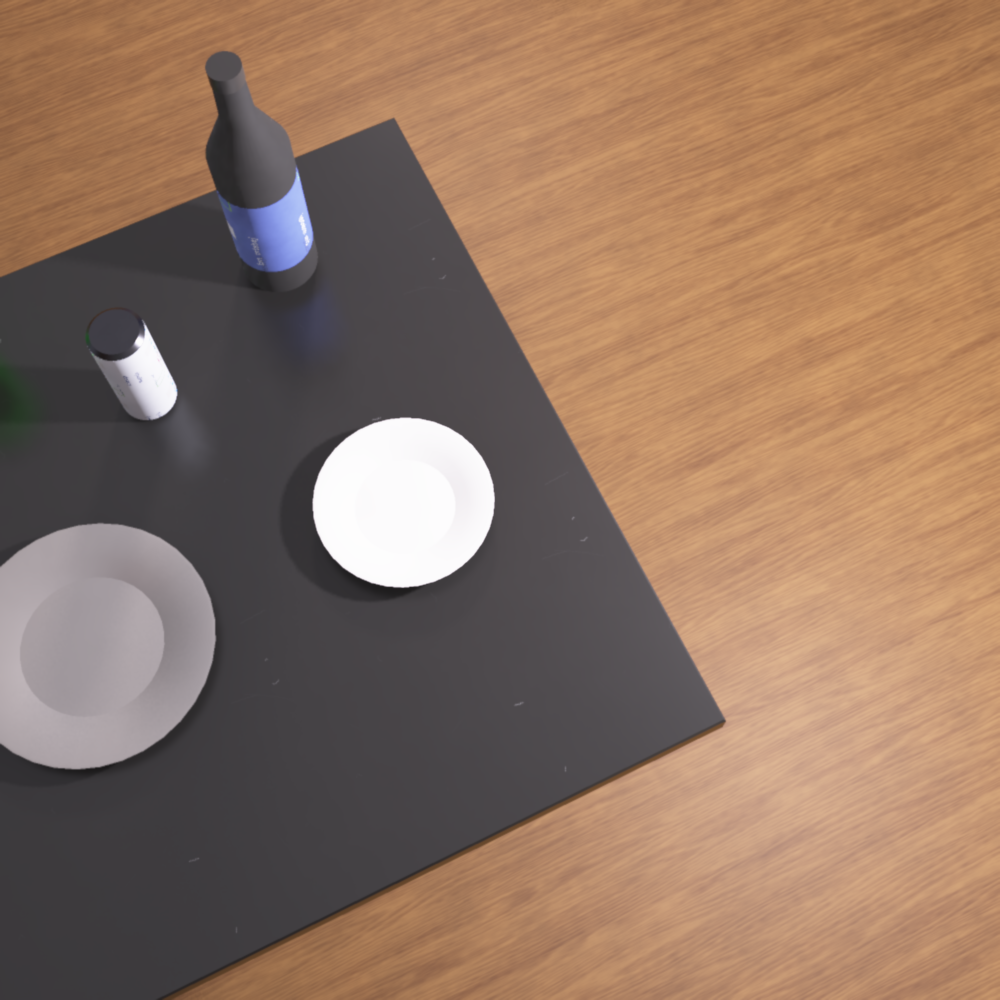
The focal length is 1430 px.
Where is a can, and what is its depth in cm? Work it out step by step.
Pixel: (131, 363)
Opposite edges: (106, 376), (157, 351)
Size in the image = sqrt((157 - 106)**2 + (376 - 351)**2) = 57 px
True size ~ 5.0 cm
Distance = focal length * true size / size in the image = 1430 * 5.0 / 57 = 125.4 cm
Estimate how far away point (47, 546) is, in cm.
131.7
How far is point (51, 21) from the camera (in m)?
2.397
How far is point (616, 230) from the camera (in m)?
2.239
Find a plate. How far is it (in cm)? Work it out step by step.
Pixel: (403, 502)
Opposite edges: (317, 526), (490, 478)
Size in the image = sqrt((490 - 317)**2 + (526 - 478)**2) = 180 px
True size ~ 16.6 cm
Distance = focal length * true size / size in the image = 1430 * 16.6 / 180 = 131.9 cm
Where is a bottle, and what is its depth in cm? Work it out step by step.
Pixel: (257, 183)
Opposite edges: (214, 184), (293, 158)
Size in the image = sqrt((293 - 214)**2 + (184 - 158)**2) = 83 px
True size ~ 7.4 cm
Distance = focal length * true size / size in the image = 1430 * 7.4 / 83 = 127.5 cm
